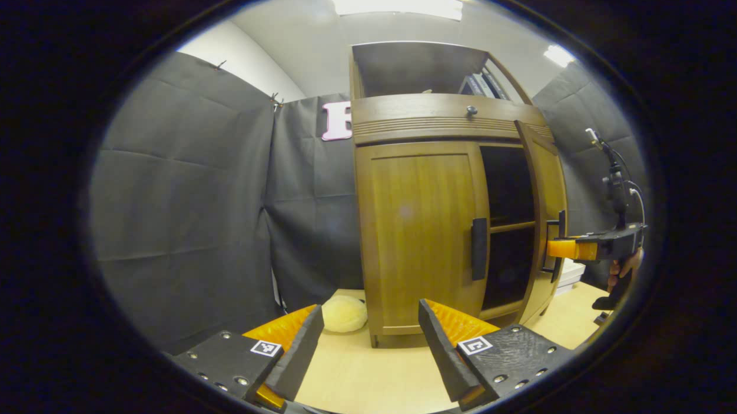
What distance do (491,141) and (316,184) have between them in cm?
87.9

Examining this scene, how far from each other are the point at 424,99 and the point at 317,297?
3.902 ft

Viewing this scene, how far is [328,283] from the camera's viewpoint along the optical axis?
0.981m

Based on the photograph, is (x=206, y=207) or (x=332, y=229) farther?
(x=332, y=229)

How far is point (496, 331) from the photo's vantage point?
0.242 ft

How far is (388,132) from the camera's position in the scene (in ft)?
1.388

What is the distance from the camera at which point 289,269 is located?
98.0 centimetres

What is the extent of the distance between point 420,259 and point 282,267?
0.895 meters

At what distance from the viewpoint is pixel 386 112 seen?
43.0cm

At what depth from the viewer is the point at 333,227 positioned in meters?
0.999

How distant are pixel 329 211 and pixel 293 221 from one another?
0.220 metres

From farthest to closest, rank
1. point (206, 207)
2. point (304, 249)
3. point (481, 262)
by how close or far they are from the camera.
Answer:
point (304, 249)
point (206, 207)
point (481, 262)

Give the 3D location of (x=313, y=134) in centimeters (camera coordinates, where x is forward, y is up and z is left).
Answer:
(103.2, 50.2, 33.2)

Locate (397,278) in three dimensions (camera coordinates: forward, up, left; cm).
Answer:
(39.5, -18.4, -6.6)

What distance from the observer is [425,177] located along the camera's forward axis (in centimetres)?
40.1

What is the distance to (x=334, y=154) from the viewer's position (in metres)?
1.029

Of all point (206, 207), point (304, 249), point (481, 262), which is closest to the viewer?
point (481, 262)

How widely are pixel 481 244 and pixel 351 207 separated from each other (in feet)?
2.450

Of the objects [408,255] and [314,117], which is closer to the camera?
[408,255]

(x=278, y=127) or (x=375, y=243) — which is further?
(x=278, y=127)

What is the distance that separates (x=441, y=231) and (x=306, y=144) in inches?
37.81

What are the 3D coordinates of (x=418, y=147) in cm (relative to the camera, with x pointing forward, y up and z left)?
(40.8, 15.8, -11.6)

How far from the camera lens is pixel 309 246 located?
994mm
